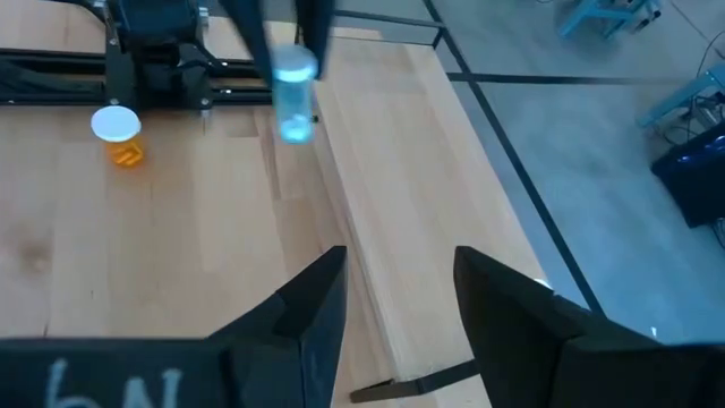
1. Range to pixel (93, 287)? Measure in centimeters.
37.8 centimeters
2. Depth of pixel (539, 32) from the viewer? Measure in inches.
108.1 inches
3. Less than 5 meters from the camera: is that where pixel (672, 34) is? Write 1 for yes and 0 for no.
1
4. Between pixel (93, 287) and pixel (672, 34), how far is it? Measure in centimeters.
487.1 centimeters
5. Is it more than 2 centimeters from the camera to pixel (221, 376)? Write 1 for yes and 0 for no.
1
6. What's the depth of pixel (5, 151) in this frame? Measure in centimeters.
41.2 centimeters
